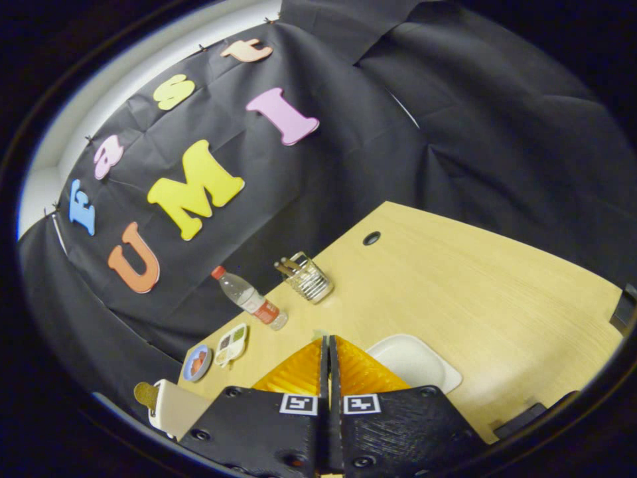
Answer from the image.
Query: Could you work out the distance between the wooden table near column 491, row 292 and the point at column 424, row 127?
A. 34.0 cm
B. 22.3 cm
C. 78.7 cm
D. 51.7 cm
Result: C
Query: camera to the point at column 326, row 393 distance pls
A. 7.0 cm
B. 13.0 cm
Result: A
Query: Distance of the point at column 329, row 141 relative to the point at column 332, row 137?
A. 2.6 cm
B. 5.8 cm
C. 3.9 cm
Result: A
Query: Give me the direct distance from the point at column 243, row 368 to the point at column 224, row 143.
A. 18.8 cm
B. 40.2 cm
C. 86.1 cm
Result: C
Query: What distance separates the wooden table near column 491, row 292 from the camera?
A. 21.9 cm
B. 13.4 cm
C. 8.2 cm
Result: A
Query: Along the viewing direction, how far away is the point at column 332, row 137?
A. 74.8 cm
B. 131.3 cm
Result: A
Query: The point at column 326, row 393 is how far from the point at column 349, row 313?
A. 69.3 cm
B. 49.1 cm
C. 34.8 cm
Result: C
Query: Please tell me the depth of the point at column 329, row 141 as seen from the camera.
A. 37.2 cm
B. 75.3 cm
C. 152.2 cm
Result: B
